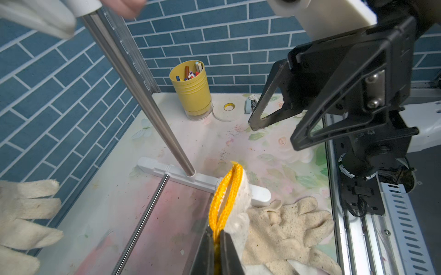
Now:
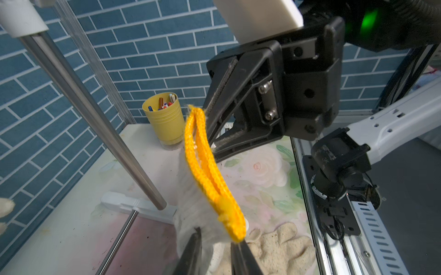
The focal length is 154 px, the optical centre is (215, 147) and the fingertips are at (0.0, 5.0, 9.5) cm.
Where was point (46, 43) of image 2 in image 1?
[101, 20]
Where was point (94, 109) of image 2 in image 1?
[138, 84]
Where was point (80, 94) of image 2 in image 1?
[128, 70]
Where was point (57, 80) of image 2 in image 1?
[111, 56]
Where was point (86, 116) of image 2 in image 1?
[132, 91]
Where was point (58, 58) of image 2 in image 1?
[110, 33]
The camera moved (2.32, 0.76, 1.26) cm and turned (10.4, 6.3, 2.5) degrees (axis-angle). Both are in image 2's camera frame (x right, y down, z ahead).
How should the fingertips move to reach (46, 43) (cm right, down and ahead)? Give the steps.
In image 1: (101, 20)
Lens distortion: small
Without the rotation = (101, 20) rotated by (-10.4, -6.3, -2.5) degrees = (84, 58)
Shift in x = 84 - 46 = 38 px
Pixels from centre = 84 - 215 = -131 px
Depth = (focal length * move right - pixels from centre * move ahead) / shift = (154 * 2.32 - (-131) * 1.26) / 38 = (357.28 - (-165.06)) / 38 = 522.34 / 38 = 13.7 cm
Right of the camera: about -14.9 cm
Down from the camera: about -8.7 cm
Offset = (right, down, depth) - fingertips = (-14.9, -8.7, 13.7) - (0.0, 5.0, 9.5) = (-14.9, -13.7, 4.2) cm
If I closed now, would that point be between the fingertips? no
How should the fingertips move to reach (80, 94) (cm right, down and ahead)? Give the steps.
In image 1: (128, 70)
Lens distortion: small
Without the rotation = (128, 70) rotated by (-10.4, -6.3, -2.5) degrees = (109, 102)
Shift in x = 109 - 80 = 29 px
Pixels from centre = 109 - 215 = -106 px
Depth = (focal length * move right - pixels from centre * move ahead) / shift = (154 * 2.32 - (-106) * 1.26) / 29 = (357.28 - (-133.56)) / 29 = 490.84 / 29 = 16.9 cm
Right of the camera: about -14.8 cm
Down from the camera: about -5.4 cm
Offset = (right, down, depth) - fingertips = (-14.8, -5.4, 16.9) - (0.0, 5.0, 9.5) = (-14.8, -10.4, 7.4) cm
If I closed now, would that point be between the fingertips? no
